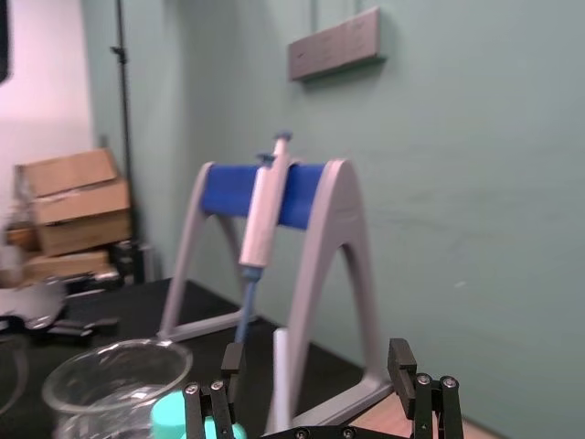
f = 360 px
Tell me the distance between the camera and the spot at column 547, row 225.

54.8 centimeters

For this image, determine the depth of the spot at column 339, row 282.

86.7 centimeters

Estimate the distance from the camera to the spot at column 388, row 261.

77.0 centimeters

Looking from the camera, how much further away is the spot at column 136, row 247 than the spot at column 269, row 313?

16.9 centimeters

Depth-wise, the spot at column 97, row 208 or the spot at column 117, row 412: which comes first?

The spot at column 117, row 412

what's the real distance the spot at column 547, row 225 to the spot at column 388, row 261

30.1 centimeters

Checking: how far is the spot at column 136, row 247 from the spot at column 117, row 412?

114.8 centimeters

